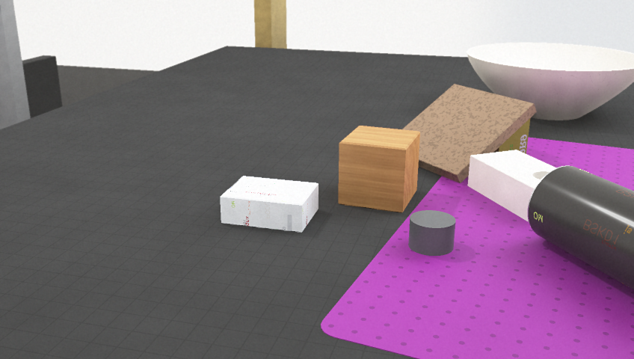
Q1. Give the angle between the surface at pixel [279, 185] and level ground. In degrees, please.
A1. 0 degrees

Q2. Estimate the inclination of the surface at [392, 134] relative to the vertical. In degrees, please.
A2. 90 degrees

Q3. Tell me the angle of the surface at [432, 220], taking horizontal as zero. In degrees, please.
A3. 0 degrees

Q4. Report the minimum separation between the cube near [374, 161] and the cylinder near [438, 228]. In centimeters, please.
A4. 4 cm

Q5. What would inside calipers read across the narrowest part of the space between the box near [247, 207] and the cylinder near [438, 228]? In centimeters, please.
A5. 8 cm

